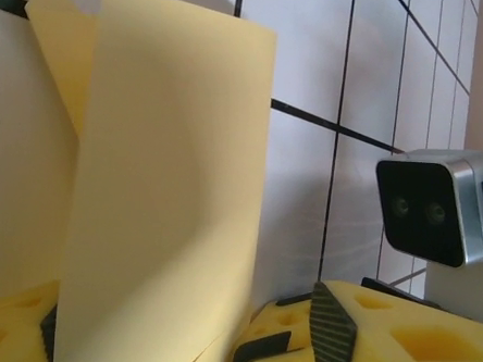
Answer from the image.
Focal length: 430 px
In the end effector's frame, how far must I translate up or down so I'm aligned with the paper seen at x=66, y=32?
Up: 5 centimetres
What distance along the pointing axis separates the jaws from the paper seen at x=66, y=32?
3 centimetres
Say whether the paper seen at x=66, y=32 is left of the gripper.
Yes
